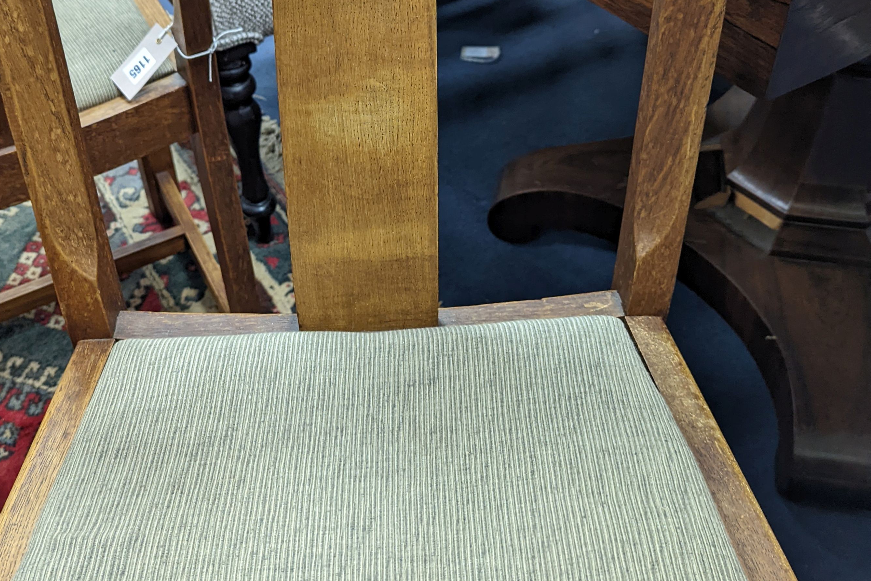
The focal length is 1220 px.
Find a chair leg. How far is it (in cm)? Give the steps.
Position in the image: (247, 135)
Endpoints: (231, 47), (262, 241)
Apparent size = √((262 − 231)² + (241 − 47)²) = 196 px
Real size ≈ 23.0 cm
Distance = focal length × real size / apparent size = 1220 × 23.0 / 196 = 143.2 cm
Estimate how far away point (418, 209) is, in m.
0.90
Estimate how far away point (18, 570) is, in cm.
80.3
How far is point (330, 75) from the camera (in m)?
0.85
